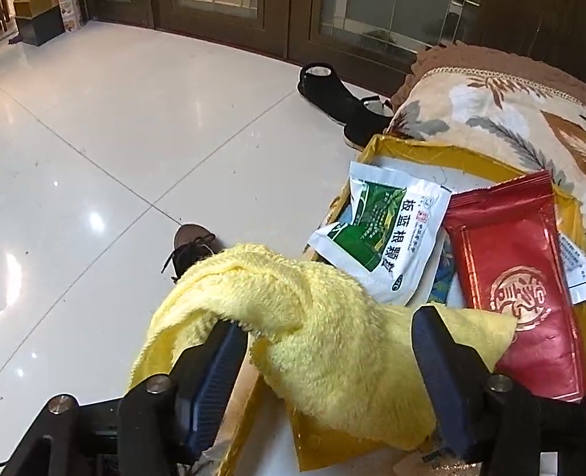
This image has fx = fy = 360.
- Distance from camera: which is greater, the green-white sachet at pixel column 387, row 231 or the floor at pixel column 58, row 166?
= floor
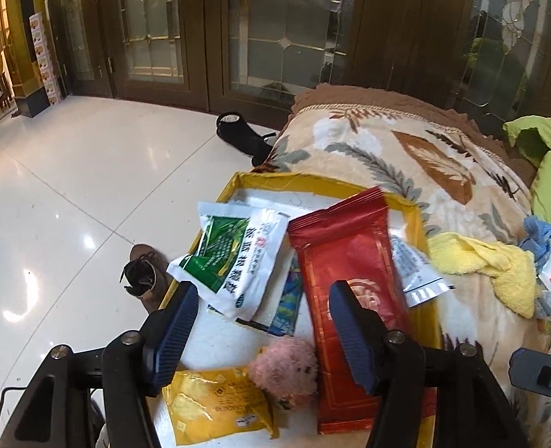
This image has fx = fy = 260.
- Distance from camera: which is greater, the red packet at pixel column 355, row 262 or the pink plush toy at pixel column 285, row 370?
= red packet
